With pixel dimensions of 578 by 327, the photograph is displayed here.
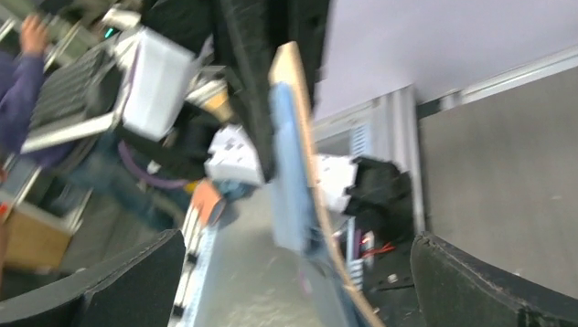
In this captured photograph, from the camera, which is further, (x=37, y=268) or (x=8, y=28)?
(x=8, y=28)

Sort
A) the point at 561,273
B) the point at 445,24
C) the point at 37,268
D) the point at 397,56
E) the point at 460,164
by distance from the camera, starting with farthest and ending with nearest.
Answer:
the point at 37,268
the point at 397,56
the point at 445,24
the point at 460,164
the point at 561,273

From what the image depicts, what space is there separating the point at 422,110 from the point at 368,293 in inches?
14.58

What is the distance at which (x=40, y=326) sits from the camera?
0.222 feet

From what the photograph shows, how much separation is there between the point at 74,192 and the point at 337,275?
3995 millimetres

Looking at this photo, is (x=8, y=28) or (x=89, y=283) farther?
(x=8, y=28)

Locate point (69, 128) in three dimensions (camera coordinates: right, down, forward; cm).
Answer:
(-37.8, -6.0, 69.9)

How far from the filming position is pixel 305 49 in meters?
0.208

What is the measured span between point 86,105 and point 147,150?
207mm

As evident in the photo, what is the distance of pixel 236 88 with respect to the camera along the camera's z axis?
237 mm

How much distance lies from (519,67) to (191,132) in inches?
22.98

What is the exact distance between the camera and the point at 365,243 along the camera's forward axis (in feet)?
2.062

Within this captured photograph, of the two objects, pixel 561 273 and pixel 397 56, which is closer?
pixel 561 273

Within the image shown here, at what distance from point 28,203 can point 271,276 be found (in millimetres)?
3337

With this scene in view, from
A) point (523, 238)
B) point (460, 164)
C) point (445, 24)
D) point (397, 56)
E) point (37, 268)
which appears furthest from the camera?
point (37, 268)

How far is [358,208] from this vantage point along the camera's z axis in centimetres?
51.9

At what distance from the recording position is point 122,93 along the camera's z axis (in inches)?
24.98

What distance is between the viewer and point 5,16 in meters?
3.485

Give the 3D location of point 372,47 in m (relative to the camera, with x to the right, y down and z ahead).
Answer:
(0.154, -0.212, 0.731)

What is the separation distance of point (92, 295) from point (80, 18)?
4906 millimetres

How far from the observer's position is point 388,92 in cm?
81.0

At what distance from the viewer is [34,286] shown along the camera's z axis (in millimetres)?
908

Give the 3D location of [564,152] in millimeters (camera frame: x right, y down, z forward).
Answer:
(377, -15, 525)
